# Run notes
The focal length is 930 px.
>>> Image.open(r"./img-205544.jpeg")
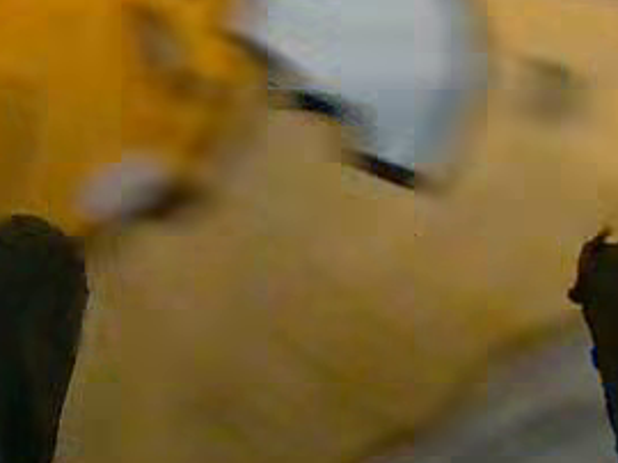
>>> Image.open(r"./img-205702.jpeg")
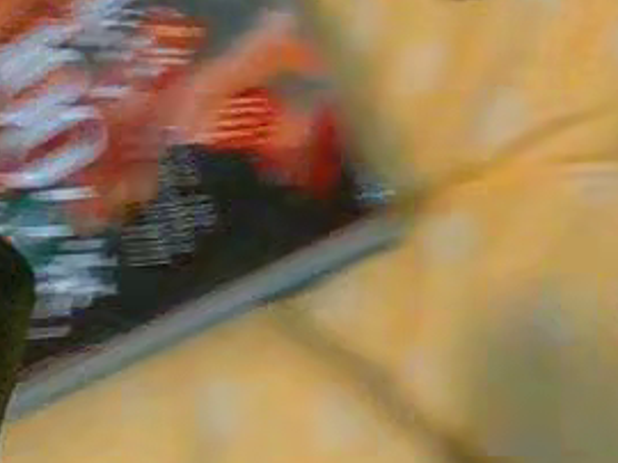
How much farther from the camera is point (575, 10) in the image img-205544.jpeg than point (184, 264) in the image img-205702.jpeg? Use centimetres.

13.8 cm.

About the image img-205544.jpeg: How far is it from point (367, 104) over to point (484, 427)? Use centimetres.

11.7 cm.

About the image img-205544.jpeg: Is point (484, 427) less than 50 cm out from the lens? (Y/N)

Y.

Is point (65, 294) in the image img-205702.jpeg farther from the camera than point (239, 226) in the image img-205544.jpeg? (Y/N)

N.

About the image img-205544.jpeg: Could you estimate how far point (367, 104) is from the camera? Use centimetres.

29.7 cm.

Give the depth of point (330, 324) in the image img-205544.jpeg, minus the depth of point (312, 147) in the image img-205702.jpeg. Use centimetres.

11.9 cm.

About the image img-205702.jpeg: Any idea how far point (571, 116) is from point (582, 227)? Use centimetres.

2.2 cm.

